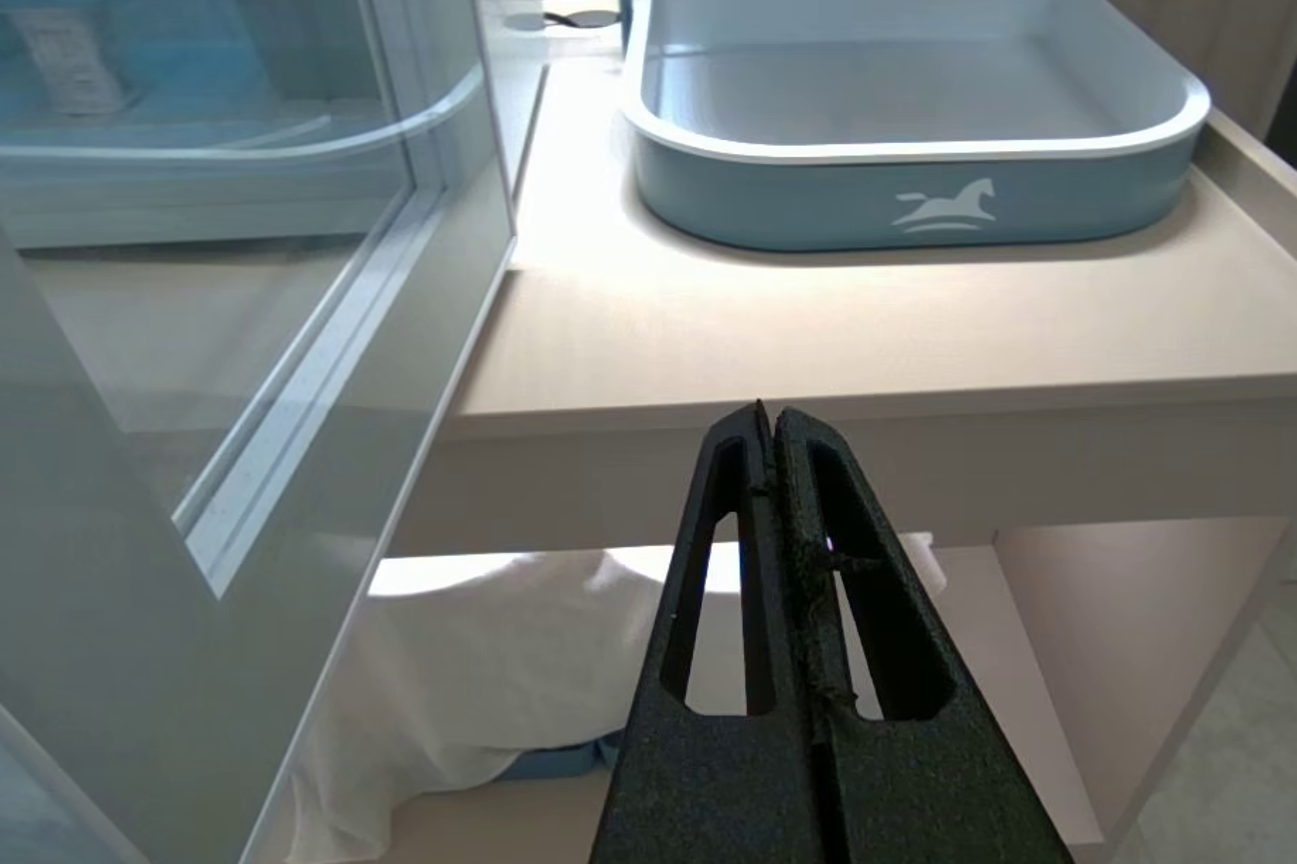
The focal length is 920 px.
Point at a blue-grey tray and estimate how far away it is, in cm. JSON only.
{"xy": [920, 187], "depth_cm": 49.3}
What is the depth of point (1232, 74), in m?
1.01
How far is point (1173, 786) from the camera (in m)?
1.22
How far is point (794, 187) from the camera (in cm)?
49.4
